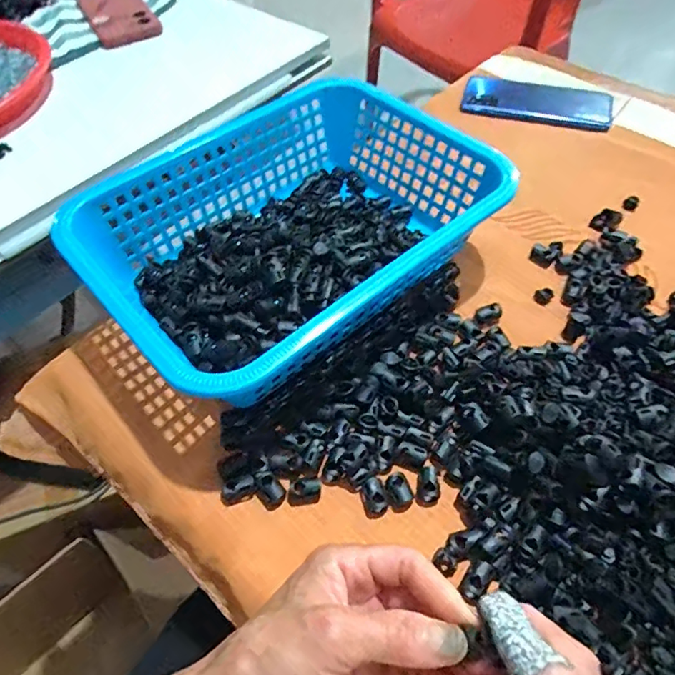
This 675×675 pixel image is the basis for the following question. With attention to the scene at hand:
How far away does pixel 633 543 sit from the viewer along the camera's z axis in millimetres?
285

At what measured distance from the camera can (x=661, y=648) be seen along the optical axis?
26.9 cm

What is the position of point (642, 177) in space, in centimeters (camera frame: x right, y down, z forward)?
(30.5, -16.0, 52.2)

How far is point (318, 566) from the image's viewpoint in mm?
259

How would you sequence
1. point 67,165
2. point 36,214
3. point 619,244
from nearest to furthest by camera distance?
1. point 619,244
2. point 36,214
3. point 67,165

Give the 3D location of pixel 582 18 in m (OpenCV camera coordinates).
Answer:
(1.067, -1.391, 2.276)

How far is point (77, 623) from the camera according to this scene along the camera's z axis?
74.7cm

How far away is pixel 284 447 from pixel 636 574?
21.2 centimetres

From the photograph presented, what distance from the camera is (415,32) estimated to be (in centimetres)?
120.9

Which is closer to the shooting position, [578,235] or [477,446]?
[477,446]

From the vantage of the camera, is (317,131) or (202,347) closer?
(202,347)

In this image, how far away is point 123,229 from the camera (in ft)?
1.36

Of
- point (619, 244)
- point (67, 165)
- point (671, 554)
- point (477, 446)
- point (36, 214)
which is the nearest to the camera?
point (671, 554)

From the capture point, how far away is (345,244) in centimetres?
42.8

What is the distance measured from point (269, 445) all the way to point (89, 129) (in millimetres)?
721

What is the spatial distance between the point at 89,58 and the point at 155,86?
16.8cm

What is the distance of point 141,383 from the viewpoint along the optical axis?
0.38 metres

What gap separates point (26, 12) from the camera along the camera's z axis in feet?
2.37

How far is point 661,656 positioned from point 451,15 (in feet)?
4.33

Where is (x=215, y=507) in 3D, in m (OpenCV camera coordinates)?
(-0.077, 0.107, 0.329)

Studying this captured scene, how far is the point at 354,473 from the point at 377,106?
32.7 centimetres

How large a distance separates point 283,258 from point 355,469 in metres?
0.15
